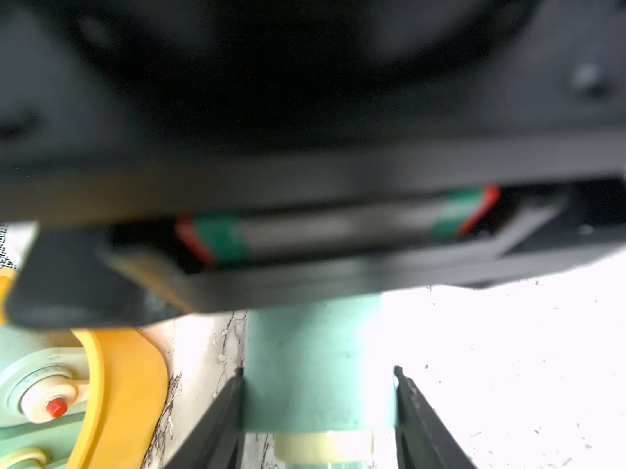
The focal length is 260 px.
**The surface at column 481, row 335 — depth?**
~15.0 cm

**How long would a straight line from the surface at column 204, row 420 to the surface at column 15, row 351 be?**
~21.1 cm

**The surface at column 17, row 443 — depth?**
~18.2 cm

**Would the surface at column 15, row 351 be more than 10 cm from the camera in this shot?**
yep

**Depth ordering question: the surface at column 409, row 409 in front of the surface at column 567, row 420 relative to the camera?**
yep

